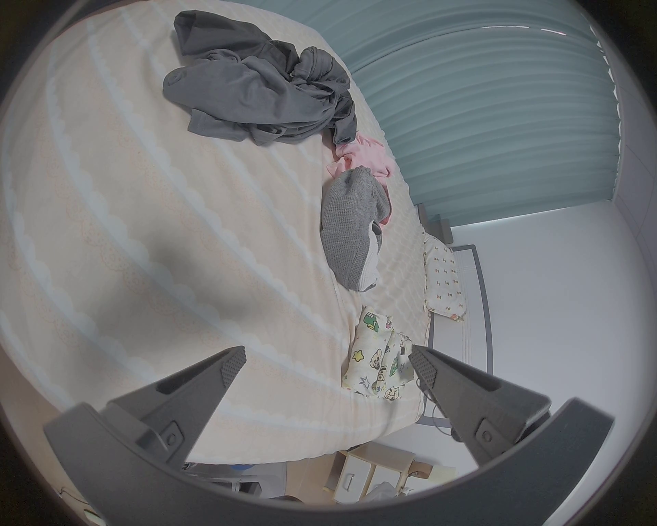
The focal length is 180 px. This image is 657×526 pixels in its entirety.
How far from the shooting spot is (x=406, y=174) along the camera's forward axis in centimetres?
139.2

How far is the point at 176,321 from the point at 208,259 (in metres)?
0.07

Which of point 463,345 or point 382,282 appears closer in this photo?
point 382,282

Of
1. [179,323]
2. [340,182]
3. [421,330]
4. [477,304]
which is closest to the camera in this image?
[179,323]

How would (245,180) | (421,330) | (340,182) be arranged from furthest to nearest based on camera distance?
1. (421,330)
2. (340,182)
3. (245,180)

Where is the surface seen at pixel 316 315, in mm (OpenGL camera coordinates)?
(-18, -81, -268)

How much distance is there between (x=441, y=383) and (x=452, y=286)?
55.15 inches

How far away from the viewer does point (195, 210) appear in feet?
0.49

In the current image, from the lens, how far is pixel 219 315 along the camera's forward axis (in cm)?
15.8

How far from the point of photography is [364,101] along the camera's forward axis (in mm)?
805

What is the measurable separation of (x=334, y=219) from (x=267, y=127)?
16.6 centimetres

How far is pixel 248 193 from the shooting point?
20.4cm

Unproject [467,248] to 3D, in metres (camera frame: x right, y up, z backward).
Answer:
(1.303, 0.131, -1.379)

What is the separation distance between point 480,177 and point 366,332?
1.72m

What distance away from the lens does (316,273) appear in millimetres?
280

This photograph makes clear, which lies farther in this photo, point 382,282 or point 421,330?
point 421,330

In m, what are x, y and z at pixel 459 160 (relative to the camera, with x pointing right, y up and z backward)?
(1.075, 0.832, -1.111)

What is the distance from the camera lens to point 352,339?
327mm

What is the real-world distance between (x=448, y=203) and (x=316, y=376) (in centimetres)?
187.9

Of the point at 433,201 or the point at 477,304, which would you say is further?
the point at 433,201

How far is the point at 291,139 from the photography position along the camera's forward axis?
0.26 m

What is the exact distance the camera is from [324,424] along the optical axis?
0.788 feet

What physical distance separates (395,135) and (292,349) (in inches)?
60.94
